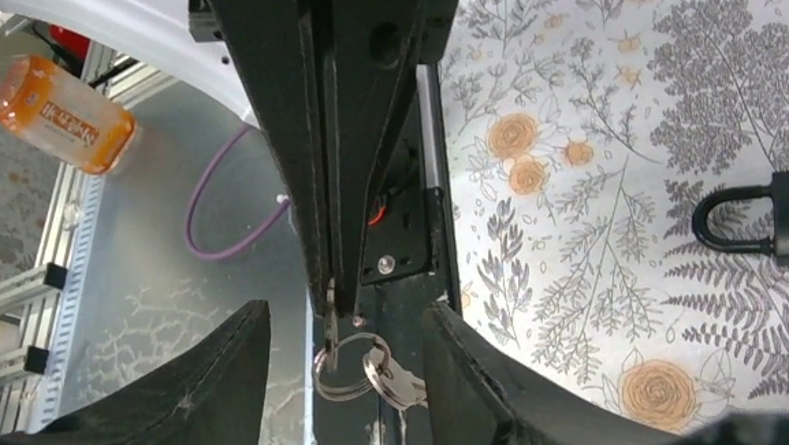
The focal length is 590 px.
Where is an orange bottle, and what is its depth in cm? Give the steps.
Location: (62, 112)
Edge pixels: (19, 138), (63, 70)
Apparent size = sqrt((63 - 19)^2 + (138 - 70)^2) = 81 px
True size: about 9.4 cm
Distance from the camera = focal length * true size / apparent size = 590 * 9.4 / 81 = 68.5 cm
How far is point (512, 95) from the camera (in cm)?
47.5
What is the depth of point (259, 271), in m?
0.55
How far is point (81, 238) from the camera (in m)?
0.75
